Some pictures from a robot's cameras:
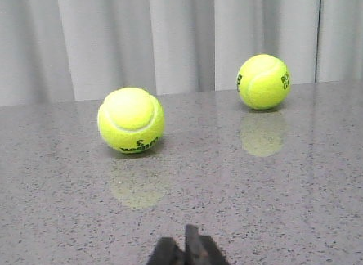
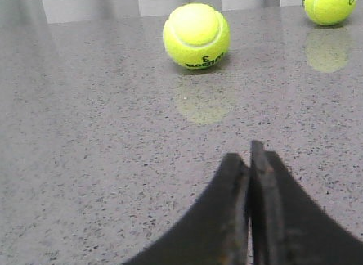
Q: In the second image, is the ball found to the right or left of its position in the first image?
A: Right.
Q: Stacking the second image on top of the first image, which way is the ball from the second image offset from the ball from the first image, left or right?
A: Right.
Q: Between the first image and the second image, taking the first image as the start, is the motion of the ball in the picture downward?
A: No.
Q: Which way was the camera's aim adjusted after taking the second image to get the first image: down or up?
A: Up.
